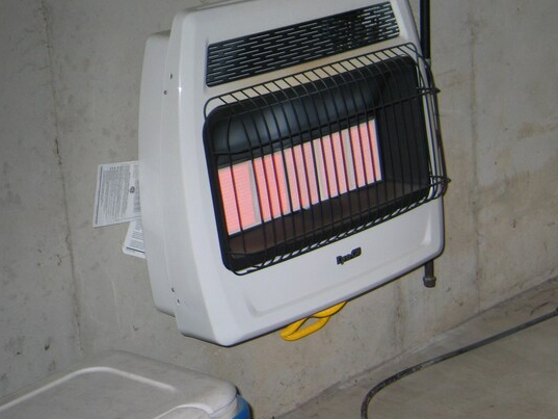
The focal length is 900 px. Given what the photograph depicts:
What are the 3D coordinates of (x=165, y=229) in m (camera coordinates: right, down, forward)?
(-0.21, 0.04, 1.65)

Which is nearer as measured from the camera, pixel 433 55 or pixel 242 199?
pixel 242 199

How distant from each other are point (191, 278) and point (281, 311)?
19 centimetres

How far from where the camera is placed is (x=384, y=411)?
2195mm

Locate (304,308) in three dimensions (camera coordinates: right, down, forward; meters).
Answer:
(0.05, 0.19, 1.73)

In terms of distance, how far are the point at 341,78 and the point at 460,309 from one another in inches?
45.0

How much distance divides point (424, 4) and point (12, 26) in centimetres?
109

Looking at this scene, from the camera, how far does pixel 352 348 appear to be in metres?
2.34

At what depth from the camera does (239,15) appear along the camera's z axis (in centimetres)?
156

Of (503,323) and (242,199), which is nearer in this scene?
(242,199)

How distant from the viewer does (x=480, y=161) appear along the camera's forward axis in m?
2.58

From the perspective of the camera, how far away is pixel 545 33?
270 cm

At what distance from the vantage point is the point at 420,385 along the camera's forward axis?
231cm

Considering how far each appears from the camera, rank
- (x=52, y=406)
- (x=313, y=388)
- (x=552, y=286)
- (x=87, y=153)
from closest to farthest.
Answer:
1. (x=52, y=406)
2. (x=87, y=153)
3. (x=313, y=388)
4. (x=552, y=286)

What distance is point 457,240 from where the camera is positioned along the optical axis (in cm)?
257

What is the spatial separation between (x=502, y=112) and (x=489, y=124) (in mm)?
67

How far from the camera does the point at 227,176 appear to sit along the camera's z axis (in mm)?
1608

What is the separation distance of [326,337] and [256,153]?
0.77 metres

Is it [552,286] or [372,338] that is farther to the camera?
[552,286]

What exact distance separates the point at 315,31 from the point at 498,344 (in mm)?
1203

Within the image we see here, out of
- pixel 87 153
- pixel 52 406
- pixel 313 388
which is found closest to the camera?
pixel 52 406

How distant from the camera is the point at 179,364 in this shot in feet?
6.36

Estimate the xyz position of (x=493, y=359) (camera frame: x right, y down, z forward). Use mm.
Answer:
(576, 402, 2410)
